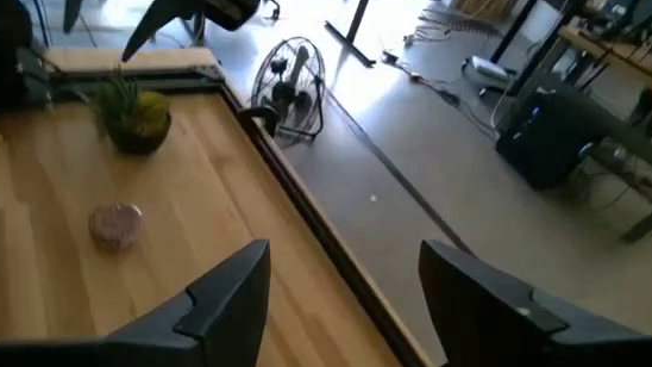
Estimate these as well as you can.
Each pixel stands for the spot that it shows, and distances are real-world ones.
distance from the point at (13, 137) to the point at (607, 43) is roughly 3.091 m
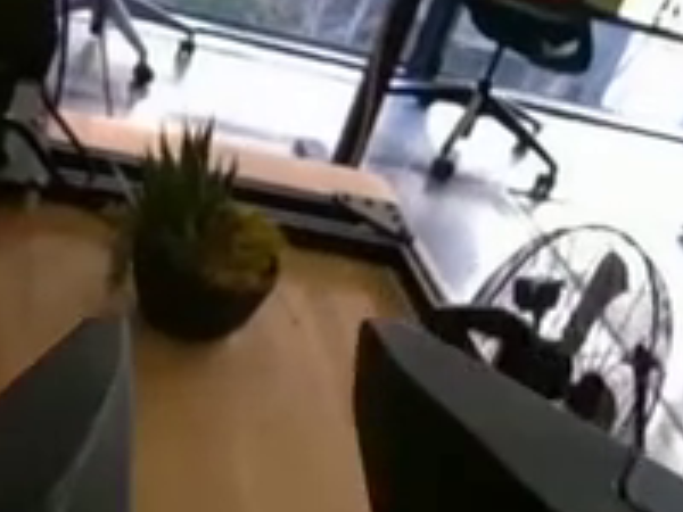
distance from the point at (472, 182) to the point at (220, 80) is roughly 0.897 m
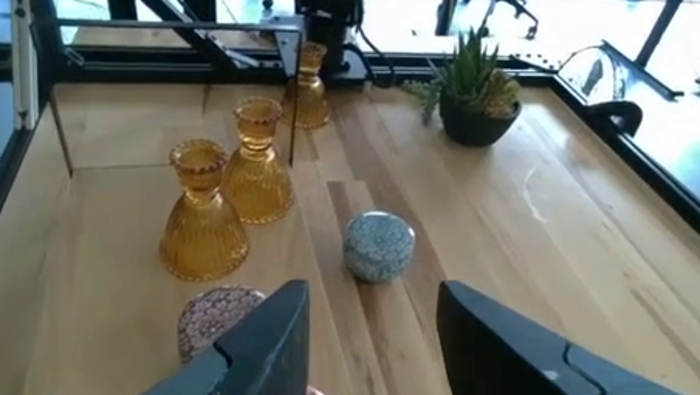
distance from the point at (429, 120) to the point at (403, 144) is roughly 0.077 m
